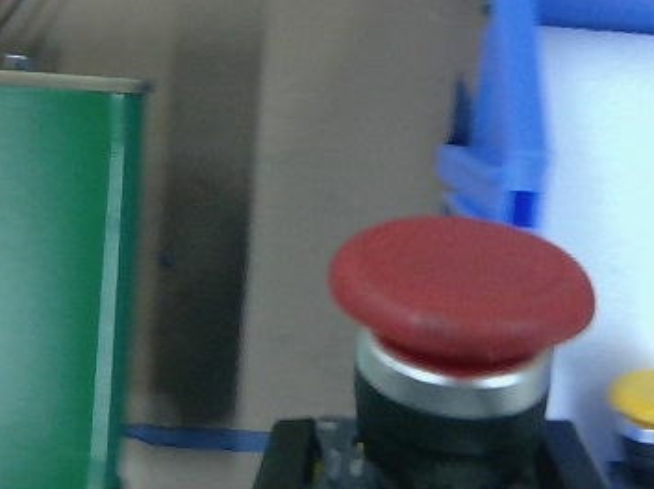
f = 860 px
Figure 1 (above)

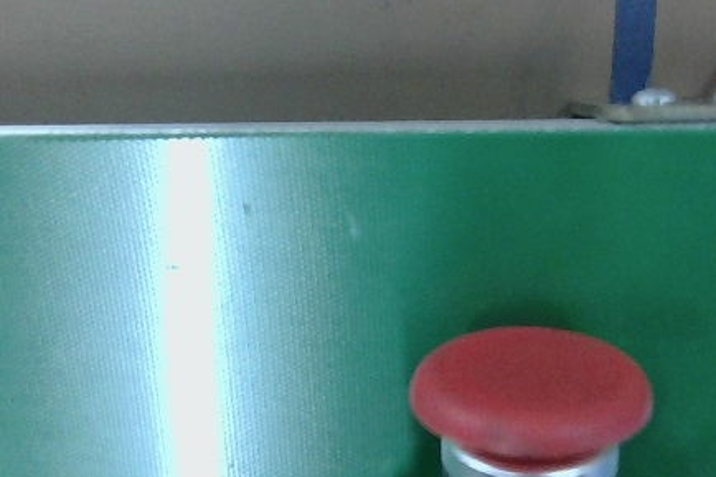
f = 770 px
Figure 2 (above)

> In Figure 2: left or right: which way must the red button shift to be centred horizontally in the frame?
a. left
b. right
a.
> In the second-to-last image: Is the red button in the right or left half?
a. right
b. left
a.
